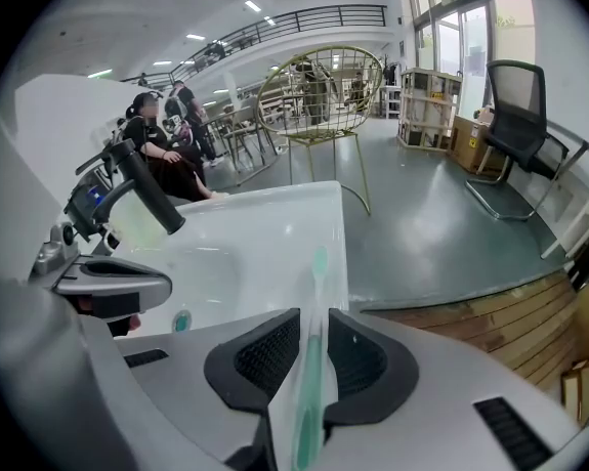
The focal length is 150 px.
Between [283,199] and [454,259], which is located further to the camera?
[454,259]

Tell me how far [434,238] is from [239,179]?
5.787 feet

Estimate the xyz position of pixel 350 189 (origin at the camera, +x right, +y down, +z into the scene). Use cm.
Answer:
(38.6, -31.9, 100.3)

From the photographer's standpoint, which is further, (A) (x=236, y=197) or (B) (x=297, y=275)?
(A) (x=236, y=197)

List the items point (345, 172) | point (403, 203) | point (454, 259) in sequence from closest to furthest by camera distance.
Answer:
point (454, 259), point (403, 203), point (345, 172)

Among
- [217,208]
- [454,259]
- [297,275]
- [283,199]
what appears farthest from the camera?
[454,259]

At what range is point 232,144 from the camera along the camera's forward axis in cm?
174.3

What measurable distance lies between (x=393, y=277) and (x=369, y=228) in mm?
293

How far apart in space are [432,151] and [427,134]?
20.4 cm

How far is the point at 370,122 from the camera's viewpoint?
2.432 meters

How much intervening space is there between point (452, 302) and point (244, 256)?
810 mm

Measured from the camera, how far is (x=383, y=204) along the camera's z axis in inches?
33.43

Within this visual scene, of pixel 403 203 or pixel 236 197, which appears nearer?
pixel 236 197

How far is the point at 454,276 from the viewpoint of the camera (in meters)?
0.460

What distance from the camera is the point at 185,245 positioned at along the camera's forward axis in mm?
216

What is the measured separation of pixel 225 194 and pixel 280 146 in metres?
1.190

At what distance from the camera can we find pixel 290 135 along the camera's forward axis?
0.541 m

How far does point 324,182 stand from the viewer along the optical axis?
211 mm

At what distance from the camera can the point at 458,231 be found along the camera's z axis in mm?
579

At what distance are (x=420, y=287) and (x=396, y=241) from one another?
0.253 m

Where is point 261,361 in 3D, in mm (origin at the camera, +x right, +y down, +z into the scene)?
(-18, 61, 63)

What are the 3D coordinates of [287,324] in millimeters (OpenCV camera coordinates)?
(-5, 51, 83)

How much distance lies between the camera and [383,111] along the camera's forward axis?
268.6 cm
